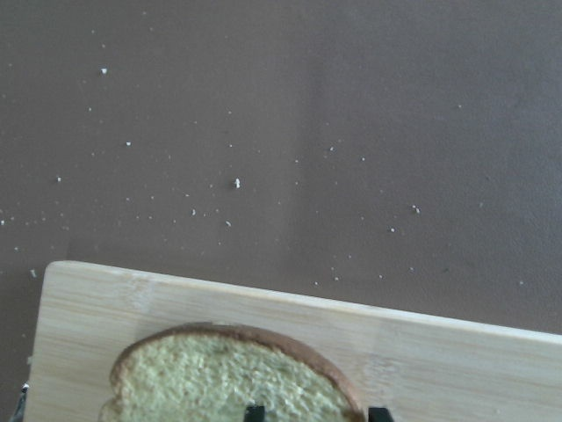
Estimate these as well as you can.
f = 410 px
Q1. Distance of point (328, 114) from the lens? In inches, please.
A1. 7.7 inches

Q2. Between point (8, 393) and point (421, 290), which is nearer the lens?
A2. point (421, 290)

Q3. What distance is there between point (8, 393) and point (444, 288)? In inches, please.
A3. 9.0 inches

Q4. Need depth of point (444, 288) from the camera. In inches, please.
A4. 7.1 inches

